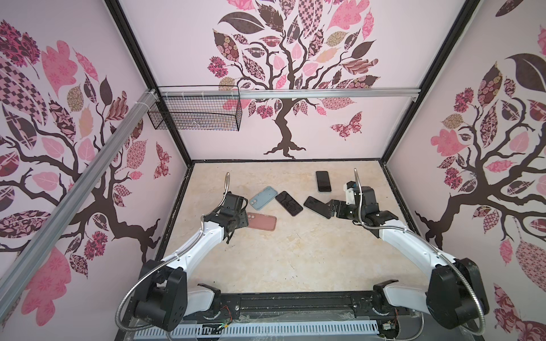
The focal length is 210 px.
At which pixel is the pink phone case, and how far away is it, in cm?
(323, 184), 114.0 cm
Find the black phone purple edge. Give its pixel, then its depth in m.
(293, 210), 1.001 m
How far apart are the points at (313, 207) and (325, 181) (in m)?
0.186
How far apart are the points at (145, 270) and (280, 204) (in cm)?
67.0
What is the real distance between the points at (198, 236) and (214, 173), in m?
0.700
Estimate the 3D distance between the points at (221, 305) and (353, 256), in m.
0.558
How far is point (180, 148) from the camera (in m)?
1.144
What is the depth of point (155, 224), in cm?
94.8
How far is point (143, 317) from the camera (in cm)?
41.4
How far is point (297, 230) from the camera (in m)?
0.953
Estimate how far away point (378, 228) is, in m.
0.602
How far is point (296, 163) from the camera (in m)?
1.242
